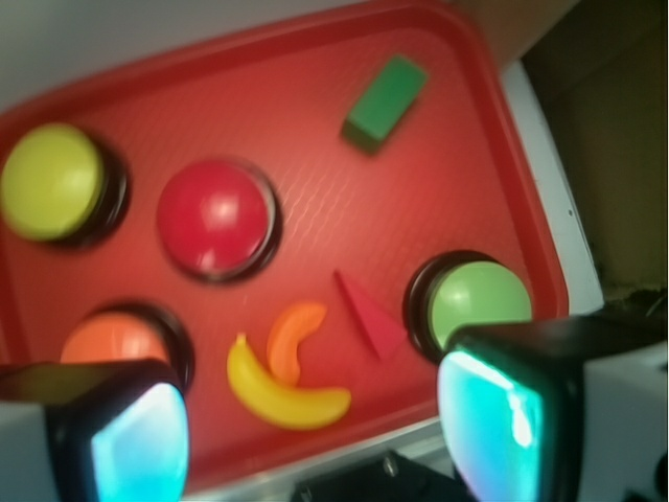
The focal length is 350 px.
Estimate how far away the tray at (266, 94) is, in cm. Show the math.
True size ~ 30.3 cm
Edge pixels: (196, 45), (323, 451)
Size in pixels = sqrt((323 - 196)**2 + (451 - 45)**2) = 425 px
Distance = focal length * true size / size in pixels = 350 * 30.3 / 425 = 25.0 cm
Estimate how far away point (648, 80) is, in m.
0.196
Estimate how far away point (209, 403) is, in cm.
23.5
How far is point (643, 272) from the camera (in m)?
0.236
